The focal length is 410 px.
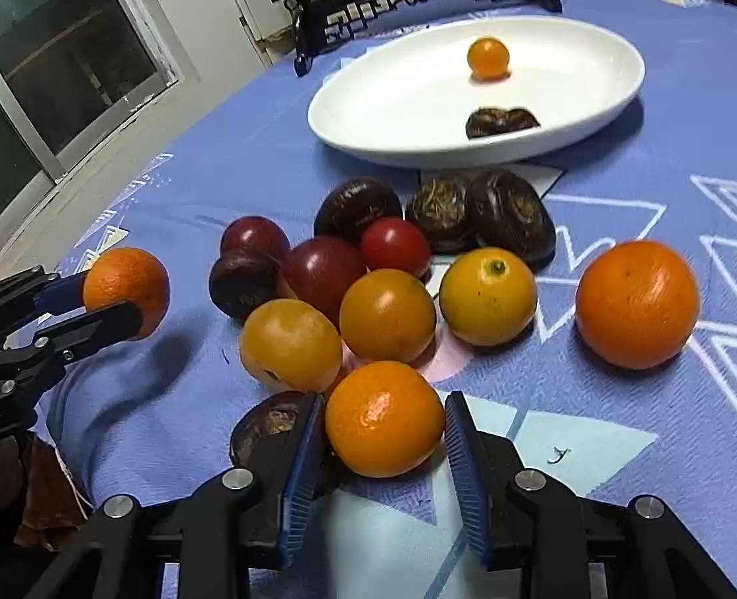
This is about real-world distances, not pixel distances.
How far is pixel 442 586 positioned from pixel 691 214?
0.195 m

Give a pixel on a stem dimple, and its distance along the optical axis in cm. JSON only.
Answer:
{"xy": [497, 269], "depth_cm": 13.2}

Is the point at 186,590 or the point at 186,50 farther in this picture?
the point at 186,50

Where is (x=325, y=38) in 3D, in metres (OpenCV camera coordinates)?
(-0.070, -0.400, 0.533)

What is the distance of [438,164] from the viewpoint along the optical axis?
21.0cm

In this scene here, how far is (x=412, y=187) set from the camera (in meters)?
0.232

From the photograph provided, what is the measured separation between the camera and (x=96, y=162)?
1.033m

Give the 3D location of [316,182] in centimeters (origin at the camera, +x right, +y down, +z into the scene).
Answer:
(-3.7, -8.3, 27.9)

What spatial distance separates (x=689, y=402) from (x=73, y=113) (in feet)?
5.039

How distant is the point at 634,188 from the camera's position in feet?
0.574

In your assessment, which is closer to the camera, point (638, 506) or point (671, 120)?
point (638, 506)

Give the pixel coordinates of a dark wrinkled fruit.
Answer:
[271, 425]

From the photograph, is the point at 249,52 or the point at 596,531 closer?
the point at 596,531

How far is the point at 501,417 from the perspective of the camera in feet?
0.428

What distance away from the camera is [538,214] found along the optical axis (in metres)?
0.160

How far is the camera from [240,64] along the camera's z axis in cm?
131.3

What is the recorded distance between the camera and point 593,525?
61mm

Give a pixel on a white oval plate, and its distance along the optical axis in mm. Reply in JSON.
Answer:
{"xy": [383, 114], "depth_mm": 304}

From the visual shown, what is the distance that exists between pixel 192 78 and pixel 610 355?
152.7cm

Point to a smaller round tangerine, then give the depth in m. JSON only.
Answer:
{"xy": [385, 419], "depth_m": 0.107}
